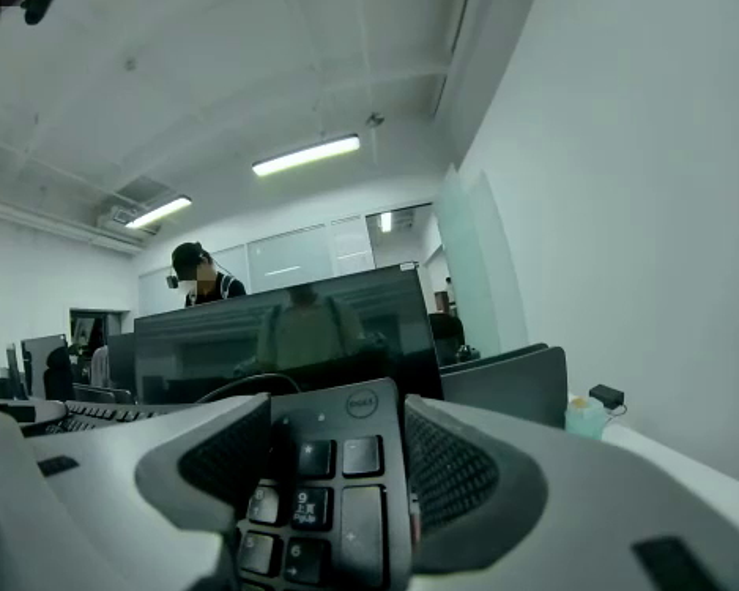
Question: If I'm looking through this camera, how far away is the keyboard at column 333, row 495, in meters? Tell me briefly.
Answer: Roughly 0.08 m.

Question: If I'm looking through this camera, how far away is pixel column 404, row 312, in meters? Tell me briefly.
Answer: Roughly 0.36 m.

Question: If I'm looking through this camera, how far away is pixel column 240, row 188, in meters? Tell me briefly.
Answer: Roughly 2.94 m.

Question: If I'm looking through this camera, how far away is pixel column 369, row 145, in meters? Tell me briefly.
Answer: Roughly 2.91 m.

